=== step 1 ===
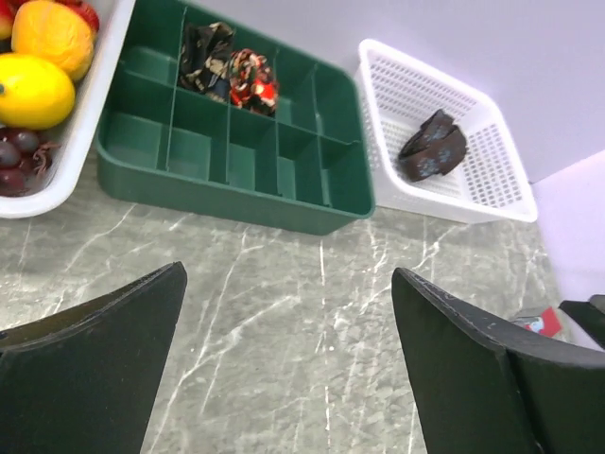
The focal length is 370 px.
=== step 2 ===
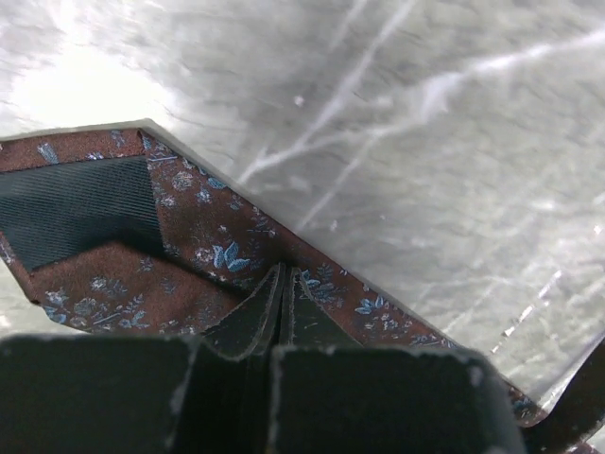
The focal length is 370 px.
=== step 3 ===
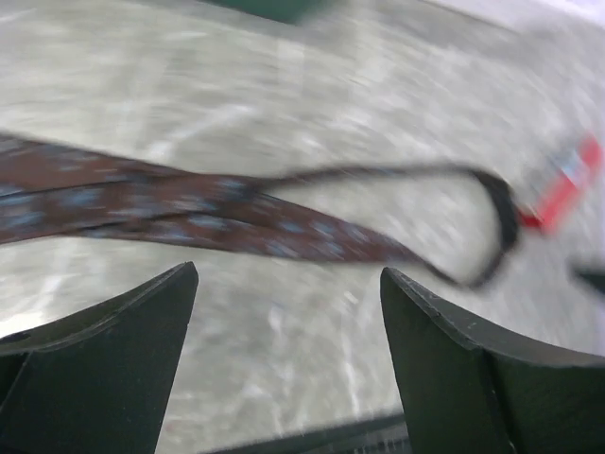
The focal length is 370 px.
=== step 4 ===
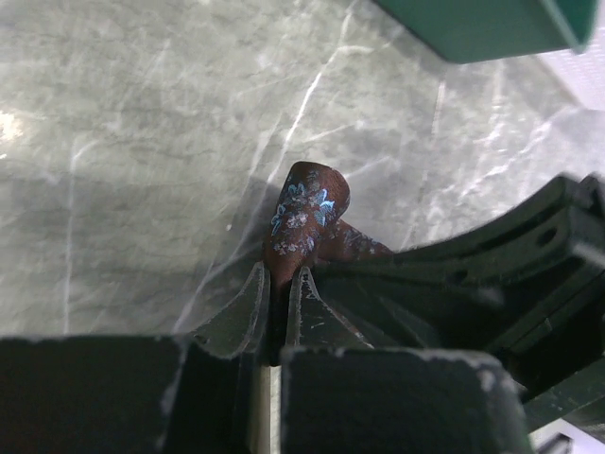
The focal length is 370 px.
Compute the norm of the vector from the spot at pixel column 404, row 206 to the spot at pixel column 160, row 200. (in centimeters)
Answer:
17.5 cm
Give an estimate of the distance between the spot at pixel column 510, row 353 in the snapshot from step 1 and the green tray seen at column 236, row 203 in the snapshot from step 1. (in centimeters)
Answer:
34.2 cm
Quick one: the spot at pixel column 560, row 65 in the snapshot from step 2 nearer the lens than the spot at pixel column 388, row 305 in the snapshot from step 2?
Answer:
yes
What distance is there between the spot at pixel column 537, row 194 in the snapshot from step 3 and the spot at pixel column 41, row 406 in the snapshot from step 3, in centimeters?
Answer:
55.8 cm
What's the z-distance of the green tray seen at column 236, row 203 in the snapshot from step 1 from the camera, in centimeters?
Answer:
38.8 cm
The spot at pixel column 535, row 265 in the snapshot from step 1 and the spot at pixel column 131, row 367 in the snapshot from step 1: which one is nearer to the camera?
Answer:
the spot at pixel column 131, row 367 in the snapshot from step 1
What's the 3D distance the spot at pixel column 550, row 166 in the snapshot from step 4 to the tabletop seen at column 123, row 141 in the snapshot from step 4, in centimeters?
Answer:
49.5 cm
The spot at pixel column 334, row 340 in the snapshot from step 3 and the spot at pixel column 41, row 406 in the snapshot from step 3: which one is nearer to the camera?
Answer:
the spot at pixel column 41, row 406 in the snapshot from step 3
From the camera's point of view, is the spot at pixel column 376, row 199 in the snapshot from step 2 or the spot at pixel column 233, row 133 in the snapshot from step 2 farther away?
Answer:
the spot at pixel column 376, row 199 in the snapshot from step 2
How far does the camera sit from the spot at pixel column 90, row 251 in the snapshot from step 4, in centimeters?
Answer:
14.2 cm
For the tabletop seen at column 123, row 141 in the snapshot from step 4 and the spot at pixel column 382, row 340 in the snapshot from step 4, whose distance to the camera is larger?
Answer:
the spot at pixel column 382, row 340 in the snapshot from step 4
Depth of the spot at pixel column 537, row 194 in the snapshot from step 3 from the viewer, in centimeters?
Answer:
48.5 cm
